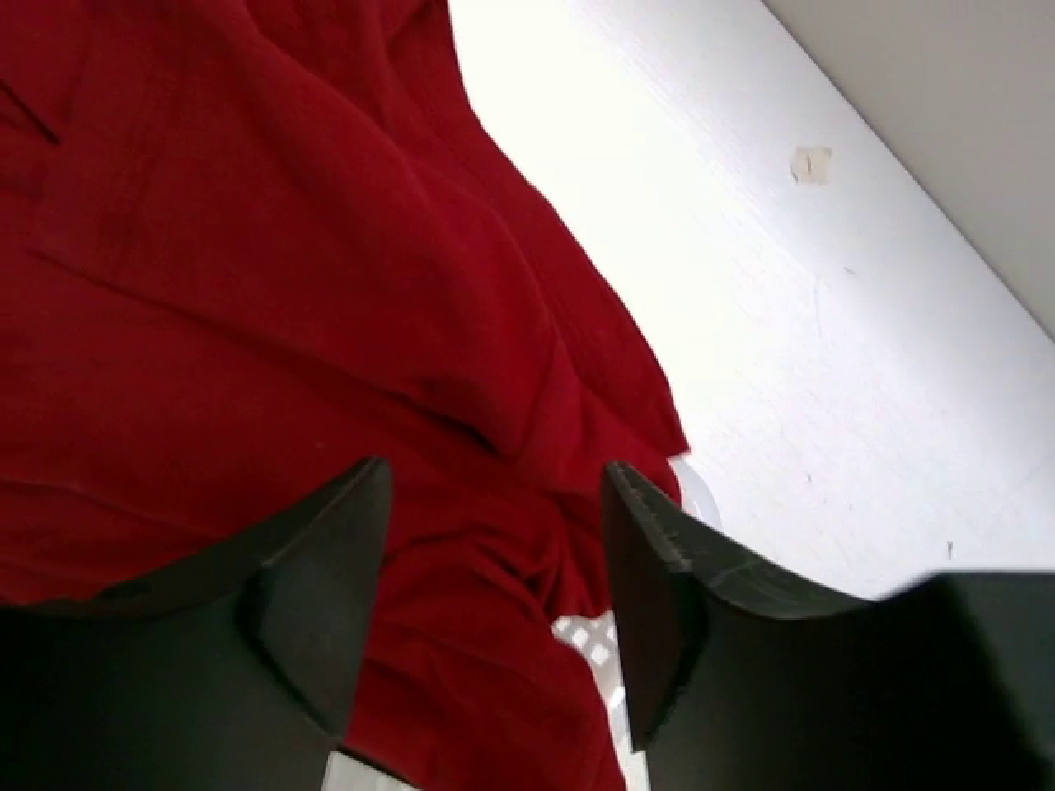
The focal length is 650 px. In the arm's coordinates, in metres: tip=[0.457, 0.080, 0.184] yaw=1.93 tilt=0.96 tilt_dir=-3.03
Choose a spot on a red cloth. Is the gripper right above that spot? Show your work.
Red cloth: pixel (284, 271)
Going straight down, the gripper lands at: (388, 447)
Gap right in the picture ≈ -0.047 m
Gap up in the picture ≈ 0.076 m
Picture right, in the arm's axes = (cos(yaw), sin(yaw)) = (cos(1.93), sin(1.93)) = (-0.352, 0.936)
Picture up, in the arm's axes = (-sin(yaw), cos(yaw)) = (-0.936, -0.352)
Move = gap right × picture right + gap up × picture up = -0.047 × (-0.352, 0.936) + 0.076 × (-0.936, -0.352) = (-0.055, -0.071) m
Target = tip + move = (0.457, 0.080) + (-0.055, -0.071) = (0.402, 0.009) m
Length of the move = √((-0.055)² + (-0.071)²) = 0.090 m
Lined up (within 0.02 m)? 0.090 ≥ 0.02, so no
